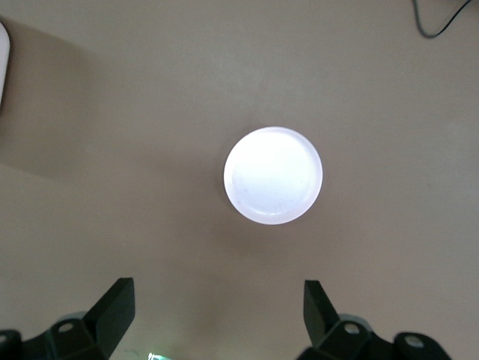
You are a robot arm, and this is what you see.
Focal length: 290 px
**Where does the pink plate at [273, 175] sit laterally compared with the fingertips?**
0.077 meters right

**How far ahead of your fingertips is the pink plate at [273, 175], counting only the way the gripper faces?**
0.401 meters

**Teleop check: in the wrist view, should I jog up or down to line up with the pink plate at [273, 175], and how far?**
0.025 meters up

